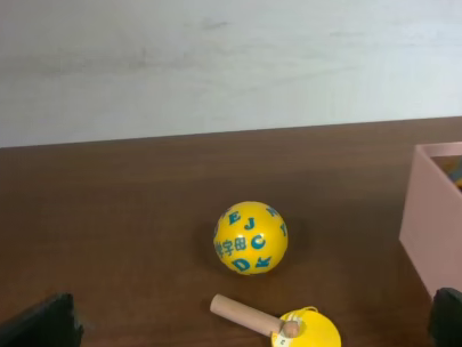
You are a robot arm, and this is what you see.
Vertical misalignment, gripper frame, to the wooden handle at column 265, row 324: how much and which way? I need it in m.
0.146 m down
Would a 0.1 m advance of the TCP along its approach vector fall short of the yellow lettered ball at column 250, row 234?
Yes
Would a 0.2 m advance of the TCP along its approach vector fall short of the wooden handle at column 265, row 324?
No
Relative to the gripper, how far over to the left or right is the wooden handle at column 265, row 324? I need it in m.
0.006 m right
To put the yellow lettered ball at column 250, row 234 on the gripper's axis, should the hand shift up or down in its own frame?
Down
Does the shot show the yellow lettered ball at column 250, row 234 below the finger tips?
No
